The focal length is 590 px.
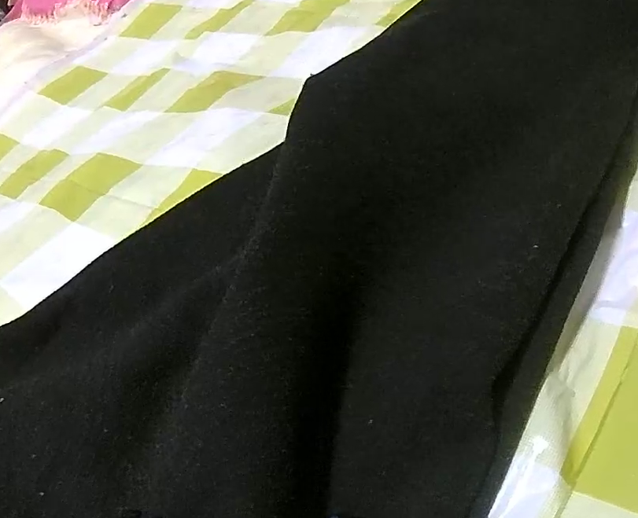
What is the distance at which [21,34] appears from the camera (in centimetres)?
69.7

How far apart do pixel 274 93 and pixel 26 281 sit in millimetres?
178

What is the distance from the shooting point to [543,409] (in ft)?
0.479

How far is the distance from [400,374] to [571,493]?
5.6 cm

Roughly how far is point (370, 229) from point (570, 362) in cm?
7.0

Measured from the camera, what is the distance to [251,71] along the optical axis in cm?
39.6

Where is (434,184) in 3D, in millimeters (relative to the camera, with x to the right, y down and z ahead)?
(37, -25, 184)

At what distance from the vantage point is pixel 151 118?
389mm

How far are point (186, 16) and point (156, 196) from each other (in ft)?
1.079

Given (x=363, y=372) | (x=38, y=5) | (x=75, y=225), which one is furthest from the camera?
(x=38, y=5)

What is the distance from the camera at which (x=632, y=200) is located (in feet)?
0.615

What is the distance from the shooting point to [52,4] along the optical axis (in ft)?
2.358

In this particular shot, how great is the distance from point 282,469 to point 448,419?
4.5cm

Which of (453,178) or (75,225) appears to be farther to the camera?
(75,225)

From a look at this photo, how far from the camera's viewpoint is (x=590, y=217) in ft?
0.588

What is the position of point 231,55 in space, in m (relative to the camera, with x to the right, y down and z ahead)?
(-0.062, -0.160, 0.431)

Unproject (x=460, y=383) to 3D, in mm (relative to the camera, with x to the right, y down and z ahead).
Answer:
(38, 32, 150)

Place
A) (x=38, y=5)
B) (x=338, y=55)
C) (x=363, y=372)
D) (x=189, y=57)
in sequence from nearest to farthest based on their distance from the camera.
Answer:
(x=363, y=372), (x=338, y=55), (x=189, y=57), (x=38, y=5)

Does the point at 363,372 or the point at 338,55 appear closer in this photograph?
the point at 363,372

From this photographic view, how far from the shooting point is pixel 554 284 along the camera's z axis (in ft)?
0.543

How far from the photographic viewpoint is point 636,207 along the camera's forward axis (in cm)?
18.6

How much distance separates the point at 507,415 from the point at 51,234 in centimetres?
26.2

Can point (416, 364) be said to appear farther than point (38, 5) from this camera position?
No
